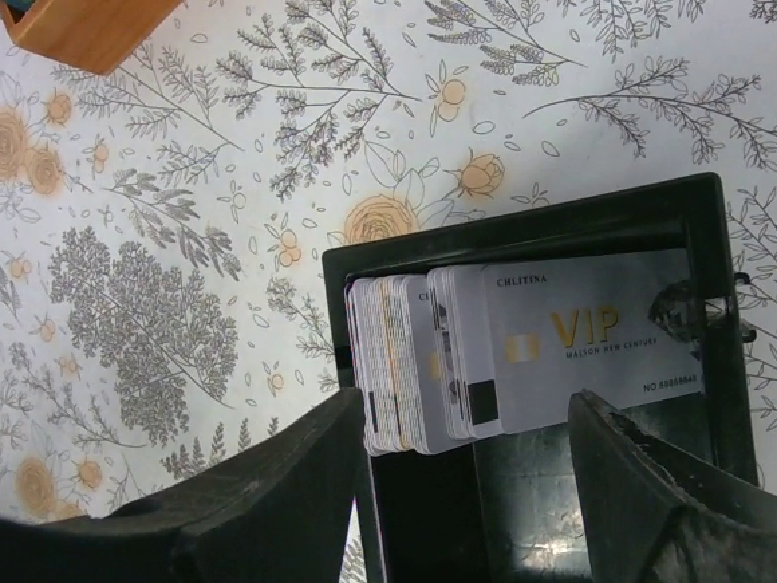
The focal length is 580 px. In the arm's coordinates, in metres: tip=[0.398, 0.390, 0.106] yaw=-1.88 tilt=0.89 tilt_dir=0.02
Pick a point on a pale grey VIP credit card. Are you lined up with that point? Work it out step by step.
Pale grey VIP credit card: pixel (575, 335)
Going straight down, the gripper lands at: (509, 380)
Offset right in the picture ≈ 0.017 m
Offset up in the picture ≈ 0.013 m
Picture right, in the arm's axes = (cos(yaw), sin(yaw)) = (cos(-1.88), sin(-1.88)) = (-0.304, -0.953)
Picture up, in the arm's axes = (-sin(yaw), cos(yaw)) = (0.953, -0.304)
Move = offset right × picture right + offset up × picture up = 0.017 × (-0.304, -0.953) + 0.013 × (0.953, -0.304) = (0.007, -0.020) m
Target = tip + move = (0.398, 0.390) + (0.007, -0.020) = (0.405, 0.370) m
Length of the move = √(0.007² + (-0.020)²) = 0.021 m
Lined up (within 0.02 m)? 0.021 ≥ 0.02, so no
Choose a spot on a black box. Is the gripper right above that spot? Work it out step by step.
Black box: pixel (477, 563)
Going straight down, the gripper lands at: (509, 380)
Offset right in the picture ≈ -0.031 m
Offset up in the picture ≈ -0.088 m
Picture right, in the arm's axes = (cos(yaw), sin(yaw)) = (cos(-1.88), sin(-1.88)) = (-0.304, -0.953)
Picture up, in the arm's axes = (-sin(yaw), cos(yaw)) = (0.953, -0.304)
Move = offset right × picture right + offset up × picture up = -0.031 × (-0.304, -0.953) + (-0.088) × (0.953, -0.304) = (-0.074, 0.056) m
Target = tip + move = (0.398, 0.390) + (-0.074, 0.056) = (0.324, 0.446) m
Length of the move = √((-0.074)² + 0.056²) = 0.093 m
Lined up (within 0.02 m)? 0.093 ≥ 0.02, so no
